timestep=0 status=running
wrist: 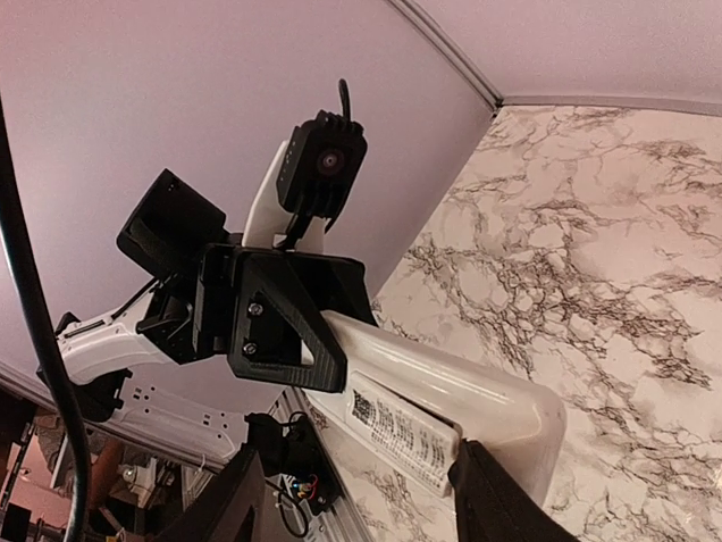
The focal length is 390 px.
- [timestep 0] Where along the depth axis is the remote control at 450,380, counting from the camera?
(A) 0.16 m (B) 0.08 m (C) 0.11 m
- C
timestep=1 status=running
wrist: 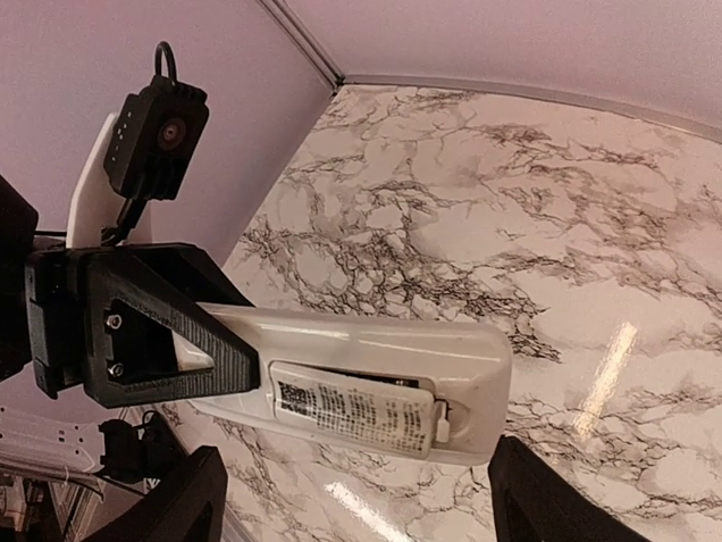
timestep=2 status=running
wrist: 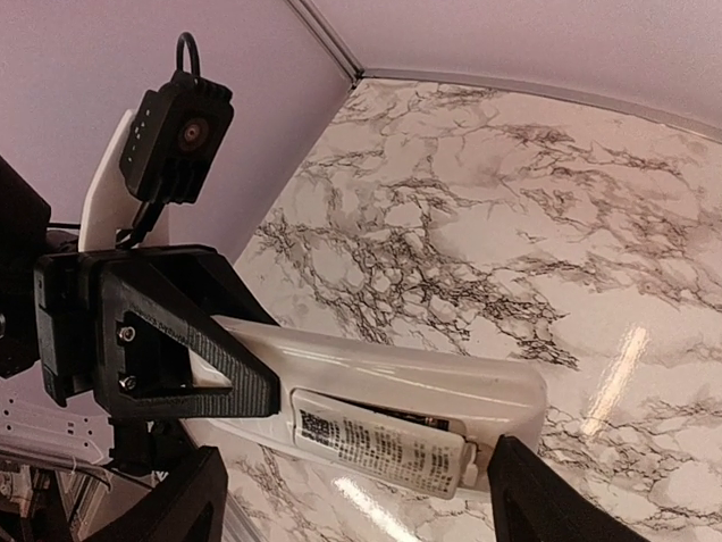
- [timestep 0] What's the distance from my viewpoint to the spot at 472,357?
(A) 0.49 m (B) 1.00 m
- A
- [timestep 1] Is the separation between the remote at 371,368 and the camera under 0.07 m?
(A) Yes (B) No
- B
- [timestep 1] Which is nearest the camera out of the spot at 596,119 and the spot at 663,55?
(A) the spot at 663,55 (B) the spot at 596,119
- A
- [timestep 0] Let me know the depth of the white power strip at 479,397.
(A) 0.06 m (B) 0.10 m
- B
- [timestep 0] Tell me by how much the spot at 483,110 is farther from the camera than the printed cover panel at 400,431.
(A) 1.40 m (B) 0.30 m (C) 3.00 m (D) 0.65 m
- D
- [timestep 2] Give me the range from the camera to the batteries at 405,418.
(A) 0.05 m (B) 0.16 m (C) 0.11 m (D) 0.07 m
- C
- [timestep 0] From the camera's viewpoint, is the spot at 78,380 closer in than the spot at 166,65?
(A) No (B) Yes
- B
